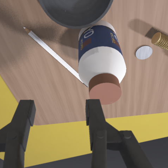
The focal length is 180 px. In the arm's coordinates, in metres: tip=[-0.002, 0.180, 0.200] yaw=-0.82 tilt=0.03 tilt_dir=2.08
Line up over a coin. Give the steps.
Coin: at (143, 52)
Spot straight below the gripper: (68, 21)
Gap right in the picture ≈ 0.106 m
Gap up in the picture ≈ -0.044 m
Picture right, in the arm's axes = (cos(yaw), sin(yaw)) = (cos(-0.82), sin(-0.82)) = (0.682, -0.731)
Picture up, in the arm's axes = (-sin(yaw), cos(yaw)) = (0.731, 0.682)
Move = gap right * picture right + gap up * picture up = 0.106 * (0.682, -0.731) + (-0.044) * (0.731, 0.682) = (0.040, -0.107) m
Goal = tip + move = (-0.002, 0.180) + (0.040, -0.107) = (0.038, 0.073) m
Distance to move = sqrt(0.040^2 + (-0.107)^2) = 0.114 m
Lined up before moving (within 0.02 m)? 0.114 >= 0.02, so no
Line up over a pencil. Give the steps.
Pencil: at (52, 53)
Spot straight below the gripper: (68, 21)
Gap right in the picture ≈ -0.025 m
Gap up in the picture ≈ -0.044 m
Picture right, in the arm's axes = (cos(yaw), sin(yaw)) = (cos(-0.82), sin(-0.82)) = (0.682, -0.731)
Picture up, in the arm's axes = (-sin(yaw), cos(yaw)) = (0.731, 0.682)
Move = gap right * picture right + gap up * picture up = -0.025 * (0.682, -0.731) + (-0.044) * (0.731, 0.682) = (-0.049, -0.012) m
Goal = tip + move = (-0.002, 0.180) + (-0.049, -0.012) = (-0.051, 0.168) m
Distance to move = sqrt((-0.049)^2 + (-0.012)^2) = 0.050 m
Lined up before moving (within 0.02 m)? 0.050 >= 0.02, so no
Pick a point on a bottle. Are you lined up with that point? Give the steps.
Bottle: at (101, 62)
Spot straight below the gripper: (68, 21)
Gap right in the picture ≈ 0.034 m
Gap up in the picture ≈ -0.003 m
Picture right, in the arm's axes = (cos(yaw), sin(yaw)) = (cos(-0.82), sin(-0.82)) = (0.682, -0.731)
Picture up, in the arm's axes = (-sin(yaw), cos(yaw)) = (0.731, 0.682)
Move = gap right * picture right + gap up * picture up = 0.034 * (0.682, -0.731) + (-0.003) * (0.731, 0.682) = (0.021, -0.027) m
Goal = tip + move = (-0.002, 0.180) + (0.021, -0.027) = (0.019, 0.153) m
Distance to move = sqrt(0.021^2 + (-0.027)^2) = 0.034 m
Lined up (within 0.02 m)? 0.034 >= 0.02, so no
